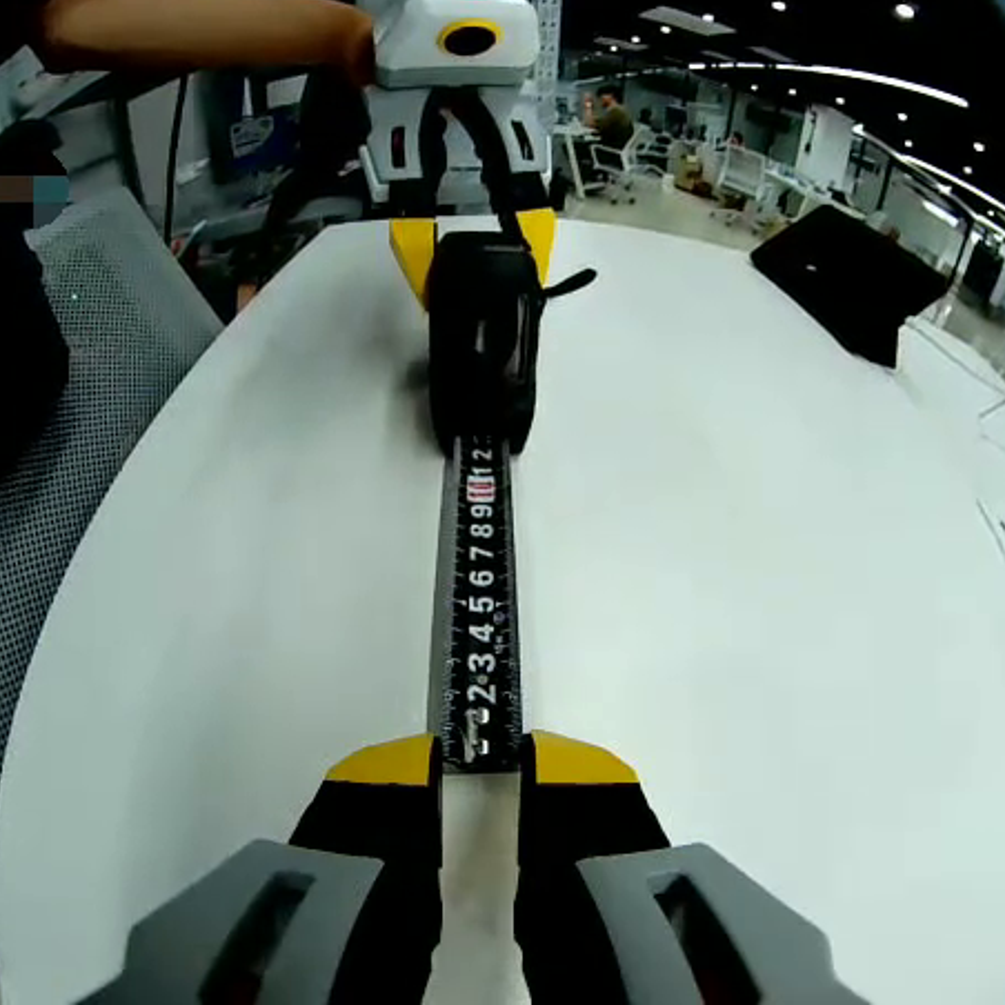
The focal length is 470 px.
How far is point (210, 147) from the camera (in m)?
1.81
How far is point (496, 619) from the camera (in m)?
0.14
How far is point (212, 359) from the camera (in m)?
0.28
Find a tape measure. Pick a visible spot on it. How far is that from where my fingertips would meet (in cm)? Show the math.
Where the fingertips would meet: at (496, 719), depth ≈ 12.5 cm
Tape measure: at (474, 592), depth ≈ 14.9 cm
Forward = object depth - fingertip depth = 14.9 - 12.5 = 2.4 cm
Right of the fingertips ≈ -0.7 cm
Down from the fingertips ≈ -3.3 cm
Distance = √(forward² + right² + down²) = √(2.4² + (-0.7)² + (-3.3)²) = 4.1 cm
